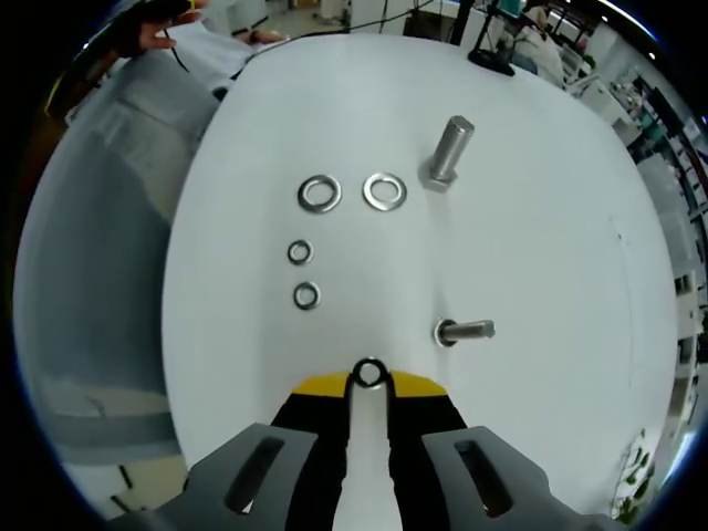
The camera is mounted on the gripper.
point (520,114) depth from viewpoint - 23 cm
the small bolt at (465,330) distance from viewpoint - 12 cm
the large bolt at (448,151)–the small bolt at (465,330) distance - 12 cm
